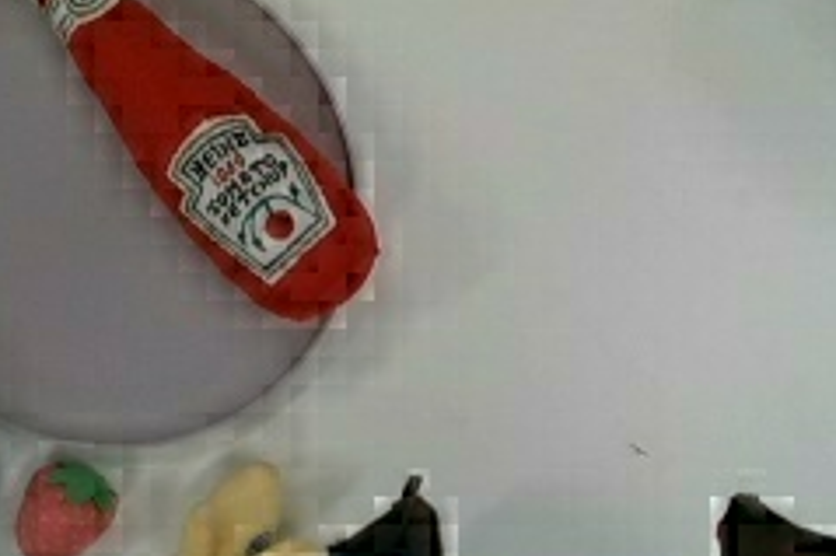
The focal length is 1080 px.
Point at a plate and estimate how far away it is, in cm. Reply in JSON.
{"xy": [1, 288], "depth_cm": 54.0}
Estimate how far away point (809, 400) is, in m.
0.56
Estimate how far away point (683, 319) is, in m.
0.56
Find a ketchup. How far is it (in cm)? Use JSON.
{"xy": [215, 155], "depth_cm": 49.6}
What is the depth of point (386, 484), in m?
0.55
